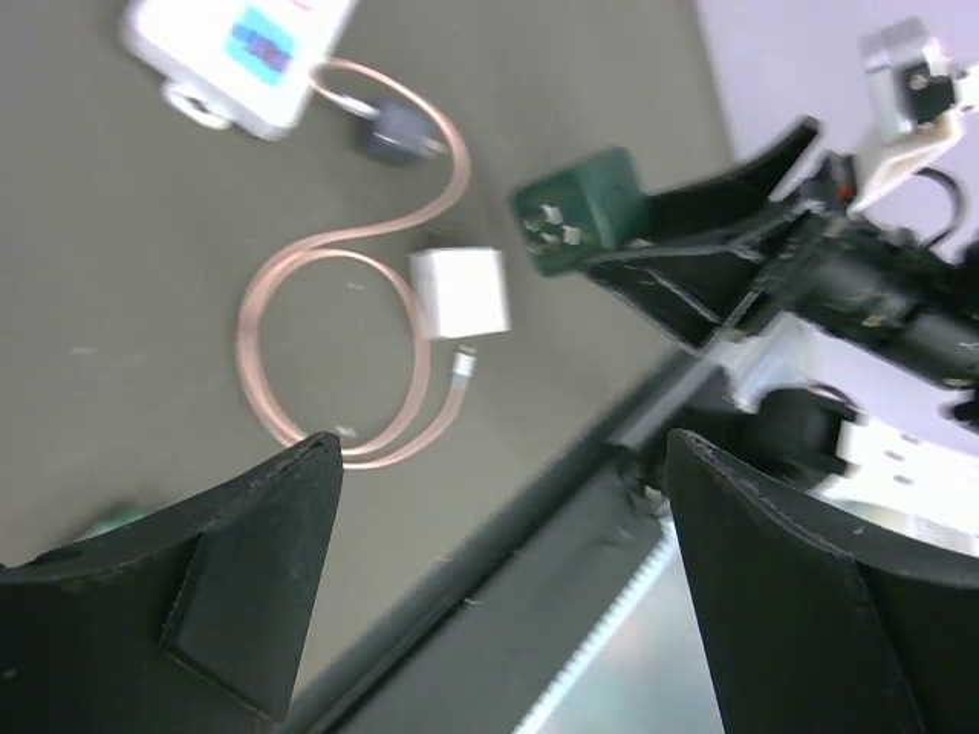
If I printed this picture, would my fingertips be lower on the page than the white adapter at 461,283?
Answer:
Yes.
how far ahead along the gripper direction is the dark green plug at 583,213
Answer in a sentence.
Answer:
Projected onto the approach axis, the distance from the fingertips to the dark green plug at 583,213 comes to 190 mm.
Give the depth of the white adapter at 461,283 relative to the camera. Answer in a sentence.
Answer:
The image puts the white adapter at 461,283 at a depth of 389 mm.
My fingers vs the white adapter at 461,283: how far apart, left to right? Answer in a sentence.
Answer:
For the fingers to line up with the white adapter at 461,283, the hand should shift 27 mm to the left.
